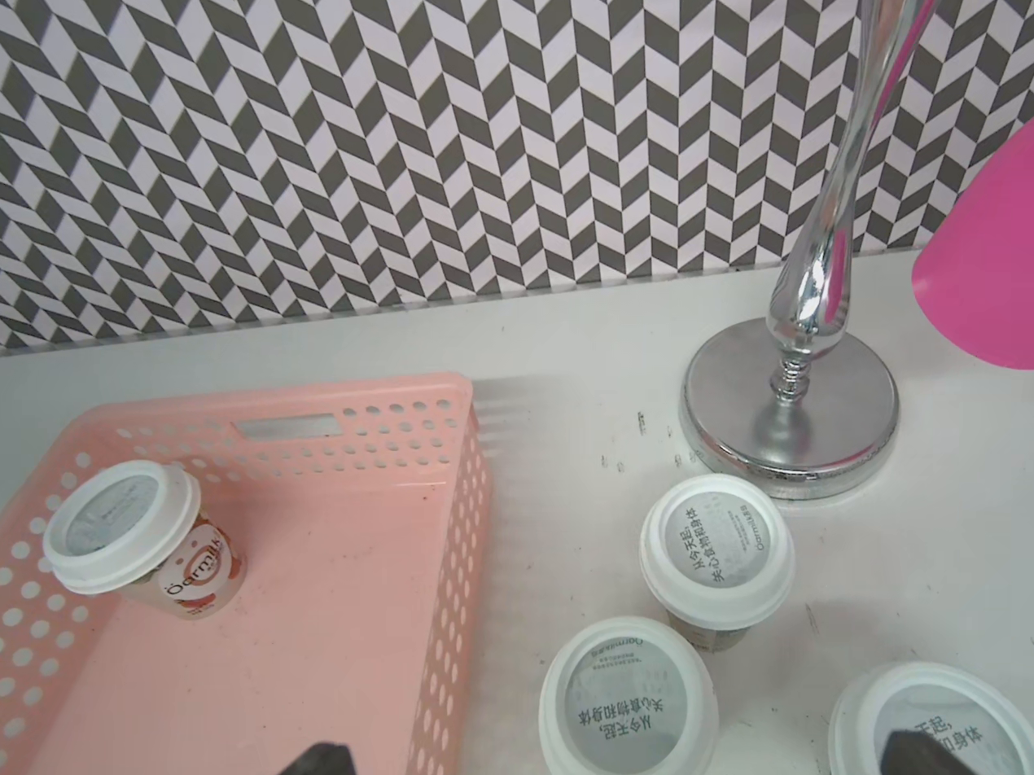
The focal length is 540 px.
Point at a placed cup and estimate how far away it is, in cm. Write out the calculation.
Position in the image: (718, 558)
Endpoints: (656, 597), (780, 514)
Size in pixels = √((780 - 656)² + (597 - 514)²) = 149 px
Physical size ≈ 7.0 cm
Depth = focal length · physical size / size in pixels = 540 · 7.0 / 149 = 25.4 cm
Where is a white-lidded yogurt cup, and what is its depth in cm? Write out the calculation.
Position in the image: (626, 711)
Endpoints: (539, 716), (717, 716)
Size in pixels = 717 - 539 = 178 px
Physical size ≈ 7.1 cm
Depth = focal length · physical size / size in pixels = 540 · 7.1 / 178 = 21.5 cm
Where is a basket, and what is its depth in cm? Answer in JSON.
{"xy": [67, 729], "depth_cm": 30.0}
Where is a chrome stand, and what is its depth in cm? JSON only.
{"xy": [789, 413], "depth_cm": 36.9}
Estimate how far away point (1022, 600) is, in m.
0.303
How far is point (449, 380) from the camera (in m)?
0.320
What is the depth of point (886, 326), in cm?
44.5
